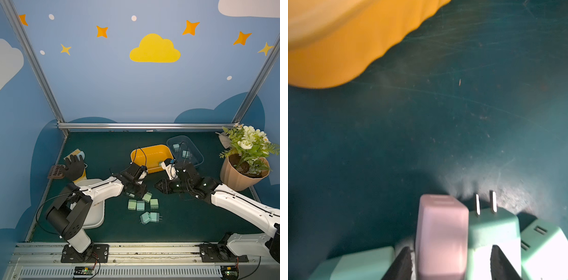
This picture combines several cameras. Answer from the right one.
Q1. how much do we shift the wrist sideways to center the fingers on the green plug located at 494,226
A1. right 26 millimetres

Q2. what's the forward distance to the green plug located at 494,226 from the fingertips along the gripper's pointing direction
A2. 12 millimetres

